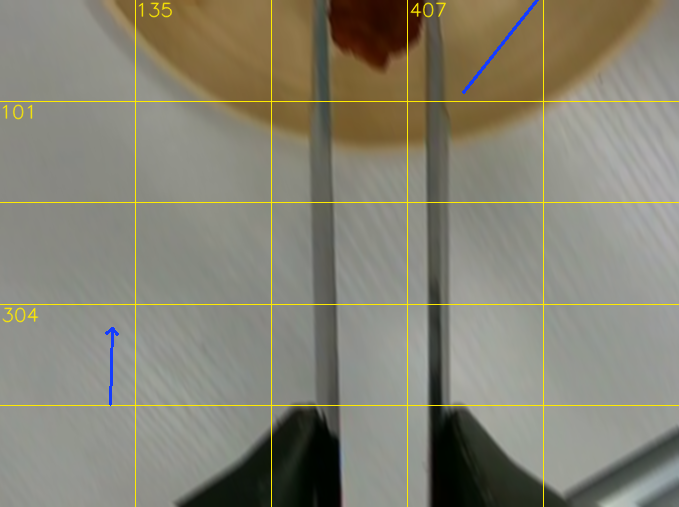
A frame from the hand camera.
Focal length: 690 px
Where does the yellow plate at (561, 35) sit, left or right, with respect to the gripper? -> Right
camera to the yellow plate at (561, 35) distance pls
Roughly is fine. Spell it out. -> Nine inches
